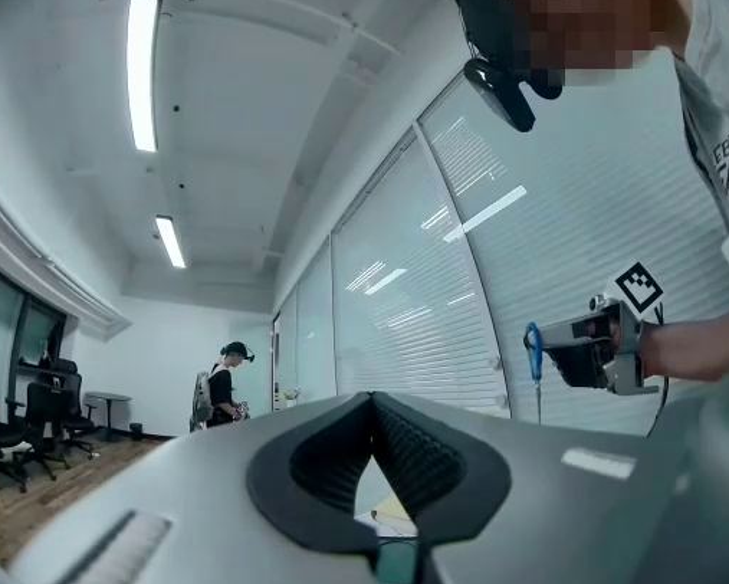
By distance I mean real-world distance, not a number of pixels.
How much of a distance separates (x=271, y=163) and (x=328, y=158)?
26.87 inches

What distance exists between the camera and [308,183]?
268.1 centimetres

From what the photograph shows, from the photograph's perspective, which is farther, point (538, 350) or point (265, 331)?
point (265, 331)

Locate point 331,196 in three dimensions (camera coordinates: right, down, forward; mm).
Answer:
(-324, -923, 1980)

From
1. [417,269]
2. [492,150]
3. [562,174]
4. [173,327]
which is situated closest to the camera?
[562,174]

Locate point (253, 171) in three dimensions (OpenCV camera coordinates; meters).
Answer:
(-1.354, -1.452, 2.282)

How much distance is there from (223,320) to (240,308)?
416 mm

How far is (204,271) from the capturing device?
3956mm

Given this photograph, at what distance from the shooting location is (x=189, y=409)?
2.977 metres

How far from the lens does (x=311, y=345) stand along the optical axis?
6.341 ft

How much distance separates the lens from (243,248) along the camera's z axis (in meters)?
3.721

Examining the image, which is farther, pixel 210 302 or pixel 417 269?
pixel 210 302

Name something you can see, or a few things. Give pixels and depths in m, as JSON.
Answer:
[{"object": "scissors", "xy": [534, 351], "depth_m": 0.232}]

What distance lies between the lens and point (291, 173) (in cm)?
237.7

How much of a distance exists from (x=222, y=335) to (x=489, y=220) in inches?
180.00

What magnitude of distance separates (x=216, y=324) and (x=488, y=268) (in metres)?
4.596

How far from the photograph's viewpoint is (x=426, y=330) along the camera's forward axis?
789mm

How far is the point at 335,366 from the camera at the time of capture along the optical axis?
1.423 meters
